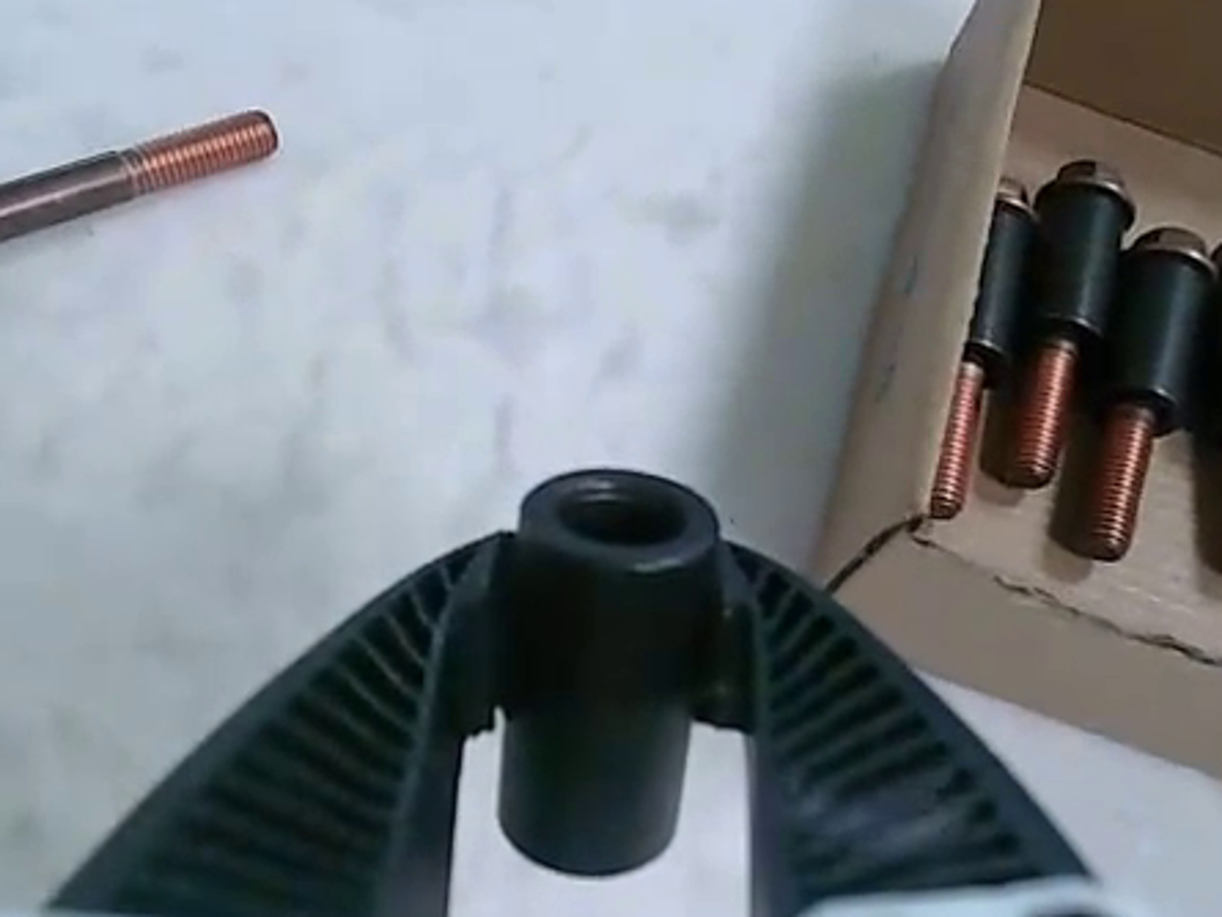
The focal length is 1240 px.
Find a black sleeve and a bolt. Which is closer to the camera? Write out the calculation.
Black sleeve: at (594, 671), depth ~ 12.2 cm
Bolt: at (56, 196), depth ~ 22.5 cm
Depths: 12.2 < 22.5
Closer to the camera: black sleeve
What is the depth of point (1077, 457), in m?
0.246
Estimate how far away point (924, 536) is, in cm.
18.0
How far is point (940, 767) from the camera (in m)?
0.096
